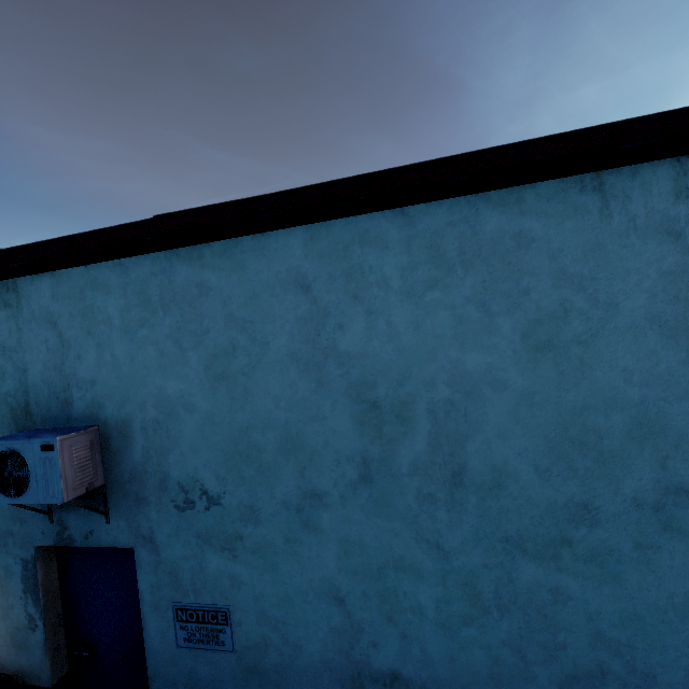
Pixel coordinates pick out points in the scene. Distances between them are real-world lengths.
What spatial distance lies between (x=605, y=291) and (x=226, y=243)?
2822mm

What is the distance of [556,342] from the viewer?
2.38 m

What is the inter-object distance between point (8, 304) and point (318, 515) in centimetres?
358

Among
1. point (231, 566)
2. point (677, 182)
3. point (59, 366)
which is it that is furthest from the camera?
point (59, 366)

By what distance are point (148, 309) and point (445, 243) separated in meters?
2.55

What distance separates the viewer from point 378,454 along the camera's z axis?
265 cm

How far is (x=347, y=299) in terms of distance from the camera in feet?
8.74

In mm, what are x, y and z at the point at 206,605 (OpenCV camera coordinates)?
(-1198, 2262, 2984)

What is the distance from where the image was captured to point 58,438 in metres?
2.77

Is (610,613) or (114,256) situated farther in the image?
(114,256)

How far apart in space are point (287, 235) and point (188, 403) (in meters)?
1.66

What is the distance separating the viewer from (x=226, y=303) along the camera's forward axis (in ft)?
9.43

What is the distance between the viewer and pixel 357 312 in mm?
2650

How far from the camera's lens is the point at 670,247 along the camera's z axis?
2.22 m

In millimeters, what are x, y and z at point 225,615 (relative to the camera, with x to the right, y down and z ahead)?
(-1018, 2318, 2949)

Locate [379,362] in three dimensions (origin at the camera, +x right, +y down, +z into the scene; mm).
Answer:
(267, 135, 2627)

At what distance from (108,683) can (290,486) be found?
3.01 m

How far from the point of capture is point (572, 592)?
240cm

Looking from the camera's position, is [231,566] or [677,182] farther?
[231,566]

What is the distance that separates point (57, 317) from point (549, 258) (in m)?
4.21

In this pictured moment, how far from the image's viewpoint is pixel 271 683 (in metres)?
2.89

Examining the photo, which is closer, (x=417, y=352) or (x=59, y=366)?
(x=417, y=352)

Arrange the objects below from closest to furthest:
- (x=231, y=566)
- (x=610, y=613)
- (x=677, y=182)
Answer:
1. (x=677, y=182)
2. (x=610, y=613)
3. (x=231, y=566)
